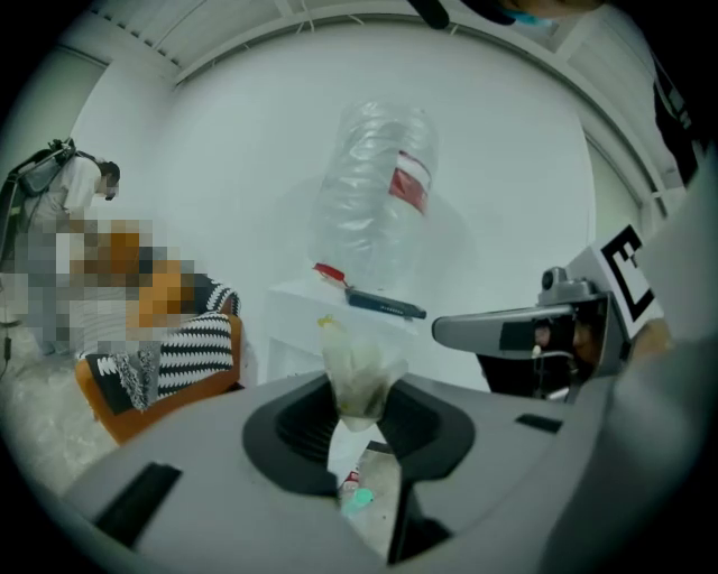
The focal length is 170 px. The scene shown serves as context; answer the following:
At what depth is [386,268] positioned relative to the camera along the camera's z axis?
13.27 inches

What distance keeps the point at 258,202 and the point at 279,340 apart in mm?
656

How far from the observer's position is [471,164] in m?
0.50

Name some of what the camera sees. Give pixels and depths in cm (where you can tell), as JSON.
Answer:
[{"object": "table", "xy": [295, 320], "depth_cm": 29.6}, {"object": "book", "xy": [384, 302], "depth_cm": 31.3}, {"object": "packet", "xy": [359, 376], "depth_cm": 8.3}, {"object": "big water jug", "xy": [376, 202]}]

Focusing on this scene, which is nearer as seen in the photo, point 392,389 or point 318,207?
point 392,389

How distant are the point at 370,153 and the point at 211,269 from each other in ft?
3.01

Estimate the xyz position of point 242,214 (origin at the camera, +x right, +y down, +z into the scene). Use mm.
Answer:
(-539, -339, 657)

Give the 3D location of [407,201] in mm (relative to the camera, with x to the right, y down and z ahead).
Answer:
(94, -169, 303)

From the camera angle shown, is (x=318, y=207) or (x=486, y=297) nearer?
(x=318, y=207)

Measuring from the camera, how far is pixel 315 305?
0.29m

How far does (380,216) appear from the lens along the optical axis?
0.980 feet

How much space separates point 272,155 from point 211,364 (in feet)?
3.04

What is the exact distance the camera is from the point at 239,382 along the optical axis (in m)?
0.76

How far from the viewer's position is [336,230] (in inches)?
12.43

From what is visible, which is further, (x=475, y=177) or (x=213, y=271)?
(x=213, y=271)

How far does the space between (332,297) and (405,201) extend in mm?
233

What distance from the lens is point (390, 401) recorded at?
0.08 m

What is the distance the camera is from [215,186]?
669 millimetres
